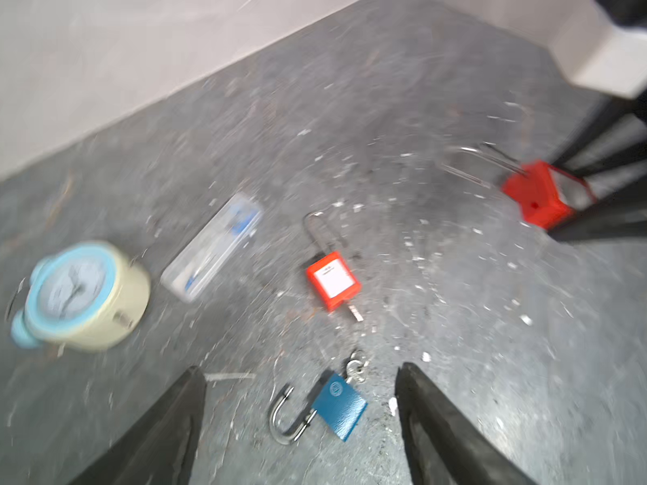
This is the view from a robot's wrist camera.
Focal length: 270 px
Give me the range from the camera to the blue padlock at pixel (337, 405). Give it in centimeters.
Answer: 23.8
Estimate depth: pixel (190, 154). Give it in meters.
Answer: 0.367
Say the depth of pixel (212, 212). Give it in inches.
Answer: 12.9
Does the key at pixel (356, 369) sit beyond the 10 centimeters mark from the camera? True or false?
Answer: True
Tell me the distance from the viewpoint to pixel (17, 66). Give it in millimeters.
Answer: 295
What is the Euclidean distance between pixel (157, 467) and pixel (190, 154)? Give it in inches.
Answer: 14.8
